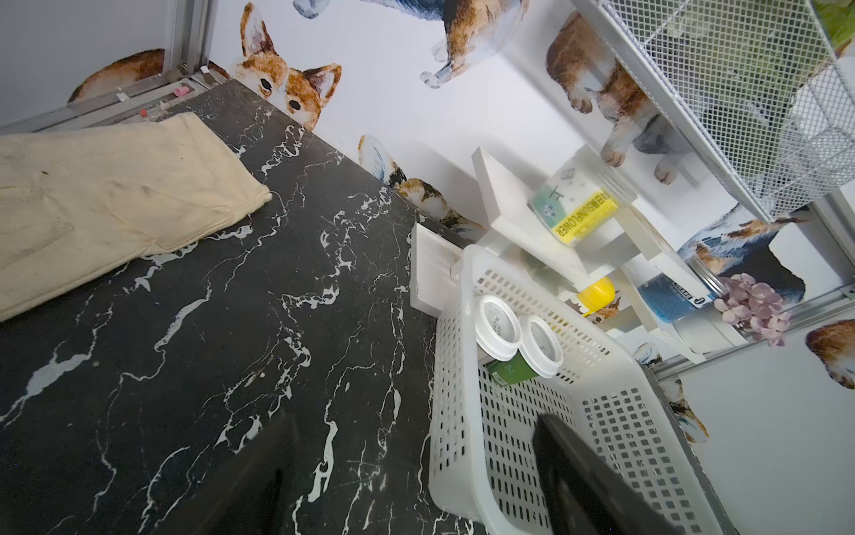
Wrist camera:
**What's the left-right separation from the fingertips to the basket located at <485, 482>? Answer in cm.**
Right 4.3 cm.

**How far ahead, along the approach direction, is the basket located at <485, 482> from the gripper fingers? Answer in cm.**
4.9 cm.

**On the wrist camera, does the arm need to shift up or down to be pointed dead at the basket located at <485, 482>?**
Down.

